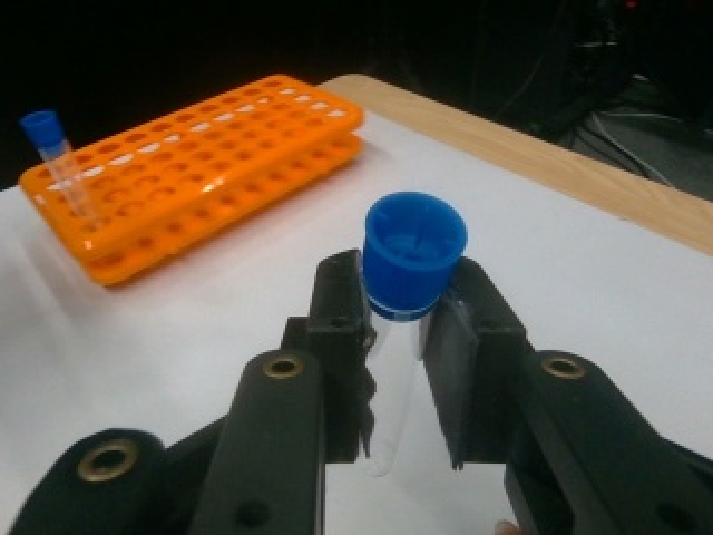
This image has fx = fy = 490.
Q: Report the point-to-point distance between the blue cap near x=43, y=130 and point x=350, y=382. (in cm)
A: 25 centimetres.
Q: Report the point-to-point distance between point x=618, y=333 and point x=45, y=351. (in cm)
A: 34 centimetres.
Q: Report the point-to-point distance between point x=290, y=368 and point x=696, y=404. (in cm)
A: 25 centimetres.
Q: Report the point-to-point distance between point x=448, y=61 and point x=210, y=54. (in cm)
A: 71 centimetres.
